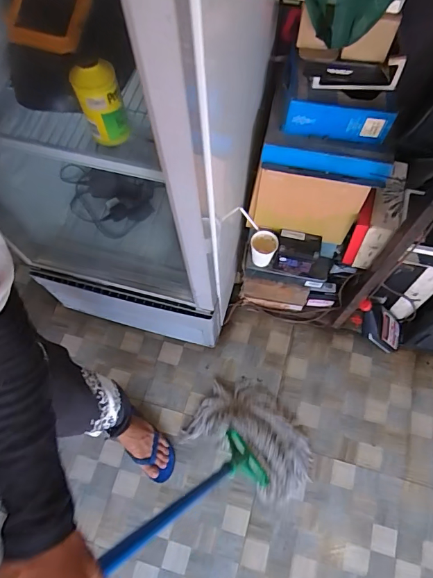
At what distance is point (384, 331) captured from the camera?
121.8 cm

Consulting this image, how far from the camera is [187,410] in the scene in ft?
4.09

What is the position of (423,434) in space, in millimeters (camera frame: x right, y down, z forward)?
(609, 427, 1209)

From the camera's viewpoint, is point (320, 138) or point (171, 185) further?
point (320, 138)

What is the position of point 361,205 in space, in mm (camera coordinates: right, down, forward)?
(329, -188, 935)

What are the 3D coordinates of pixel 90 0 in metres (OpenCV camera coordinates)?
(-0.196, -0.448, 0.639)

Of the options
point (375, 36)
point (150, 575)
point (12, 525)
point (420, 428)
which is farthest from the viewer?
point (420, 428)

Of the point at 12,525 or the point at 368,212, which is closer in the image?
the point at 12,525

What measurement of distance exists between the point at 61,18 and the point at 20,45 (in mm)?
90

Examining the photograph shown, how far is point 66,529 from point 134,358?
2.964 ft

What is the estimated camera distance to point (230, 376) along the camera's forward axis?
1.29 m

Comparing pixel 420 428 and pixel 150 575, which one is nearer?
pixel 150 575

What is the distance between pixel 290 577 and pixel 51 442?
96.2cm

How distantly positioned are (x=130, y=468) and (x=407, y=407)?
0.83 m

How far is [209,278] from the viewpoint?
0.95 meters

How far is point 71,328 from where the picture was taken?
134.2 cm

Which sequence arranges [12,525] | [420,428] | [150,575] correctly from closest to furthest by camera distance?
[12,525] < [150,575] < [420,428]

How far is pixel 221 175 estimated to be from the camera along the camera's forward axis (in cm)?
94.7

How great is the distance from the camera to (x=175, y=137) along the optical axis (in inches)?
20.05

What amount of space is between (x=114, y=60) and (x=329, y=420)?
3.507ft

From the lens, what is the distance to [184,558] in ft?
3.62

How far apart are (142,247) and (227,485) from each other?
28.15 inches

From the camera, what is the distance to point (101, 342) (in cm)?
133.4
